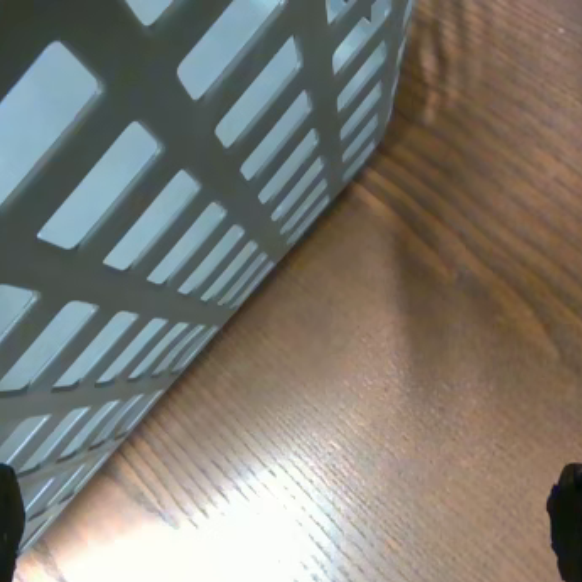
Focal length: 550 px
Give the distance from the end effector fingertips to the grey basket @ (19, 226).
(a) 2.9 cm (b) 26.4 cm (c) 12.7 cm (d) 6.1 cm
d
